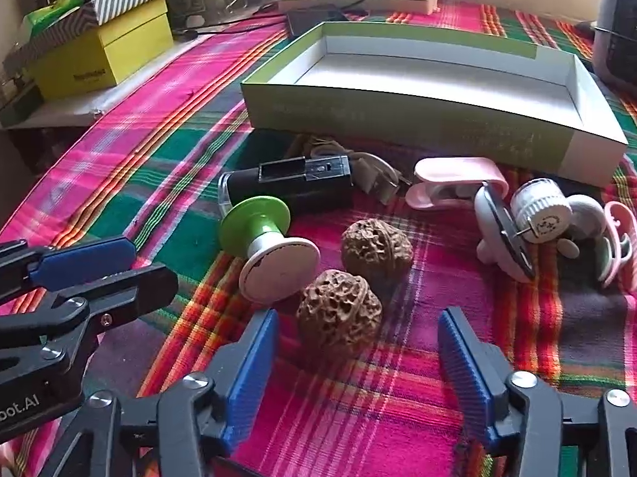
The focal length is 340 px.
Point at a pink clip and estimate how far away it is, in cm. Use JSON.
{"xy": [448, 182], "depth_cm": 14.7}
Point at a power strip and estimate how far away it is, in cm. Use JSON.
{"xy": [411, 2], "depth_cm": 41.2}
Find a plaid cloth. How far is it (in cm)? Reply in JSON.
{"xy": [359, 419], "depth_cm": 10.5}
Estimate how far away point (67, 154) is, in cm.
25.1
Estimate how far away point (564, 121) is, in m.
0.216
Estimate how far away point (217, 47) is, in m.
0.378
